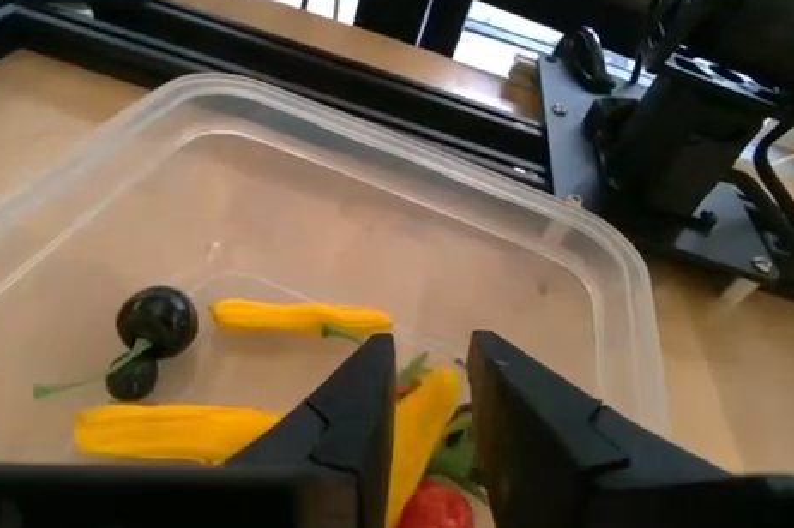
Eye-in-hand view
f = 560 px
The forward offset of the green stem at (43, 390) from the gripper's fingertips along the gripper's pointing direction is 5.3 cm.
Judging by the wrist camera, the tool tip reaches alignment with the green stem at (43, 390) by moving down.
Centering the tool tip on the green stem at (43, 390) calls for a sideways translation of 11.3 cm to the left.
